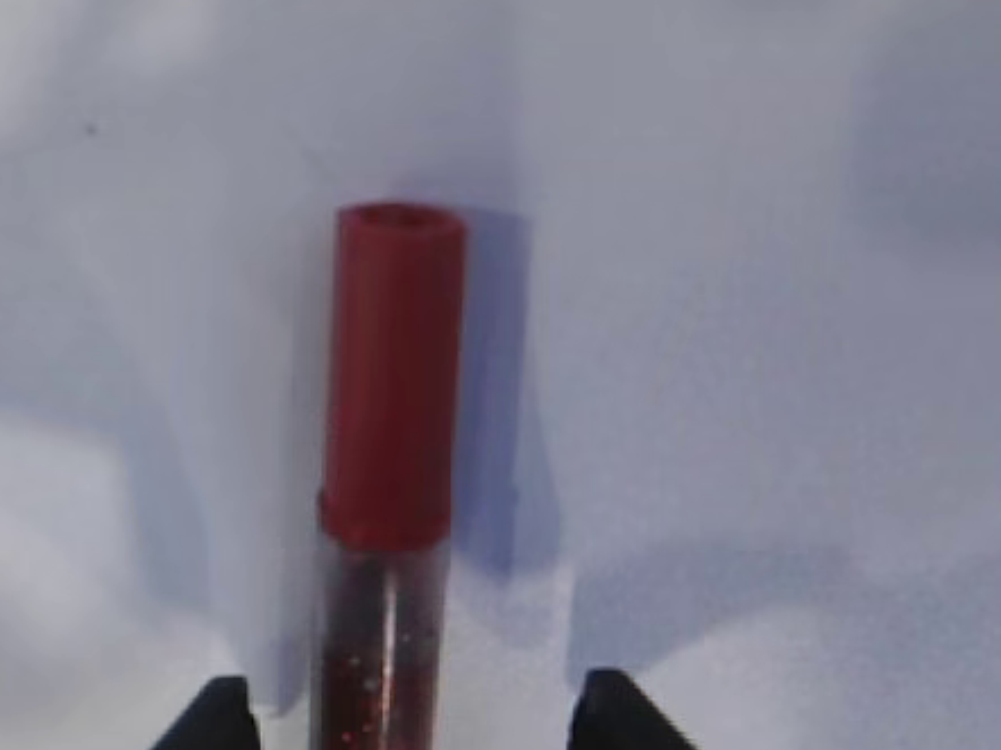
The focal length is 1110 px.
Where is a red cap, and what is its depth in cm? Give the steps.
Pixel: (401, 252)
Opposite edges: (383, 548), (403, 204)
Span in the image = sqrt((403 - 383)^2 + (548 - 204)^2) = 345 px
True span: about 3.4 cm
Distance = focal length * true span / span in the image = 1110 * 3.4 / 345 = 10.9 cm
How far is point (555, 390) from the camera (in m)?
0.12
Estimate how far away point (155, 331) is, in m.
0.12
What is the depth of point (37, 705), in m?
0.14
